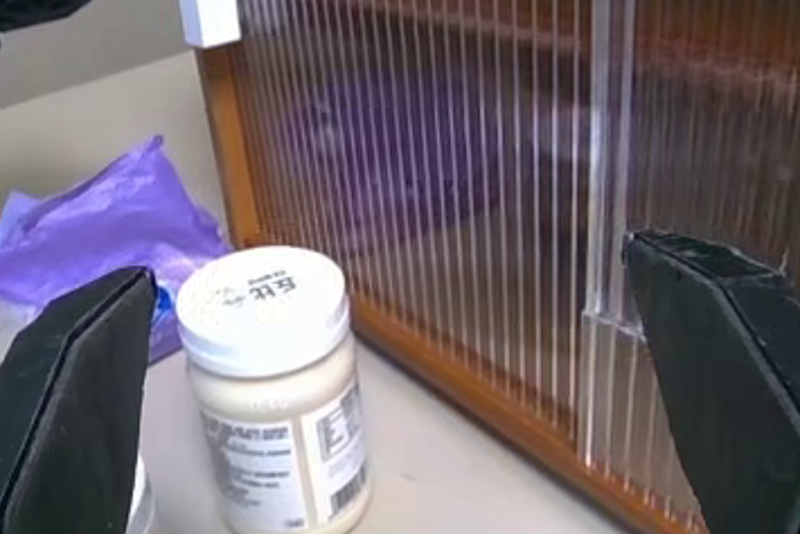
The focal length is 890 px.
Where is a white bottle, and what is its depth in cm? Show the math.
Location: (262, 316)
Endpoints: (200, 413), (356, 387)
Size in pixels = √((356 - 200)² + (413 - 387)²) = 158 px
Actual size ≈ 4.8 cm
Depth = focal length × actual size / size in pixels = 890 × 4.8 / 158 = 27.0 cm
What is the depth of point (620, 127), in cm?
23.5
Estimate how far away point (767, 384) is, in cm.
7.3
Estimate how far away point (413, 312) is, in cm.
34.1
